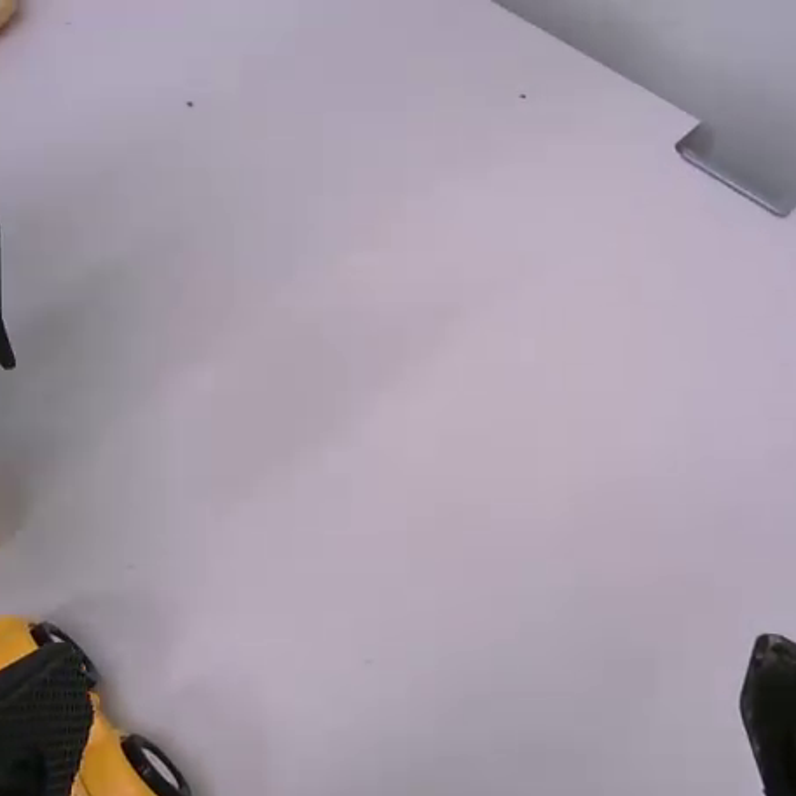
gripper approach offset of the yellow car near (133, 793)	5.2 centimetres
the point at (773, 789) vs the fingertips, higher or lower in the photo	lower
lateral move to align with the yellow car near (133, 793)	7.6 centimetres left
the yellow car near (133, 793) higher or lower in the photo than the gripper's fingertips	lower
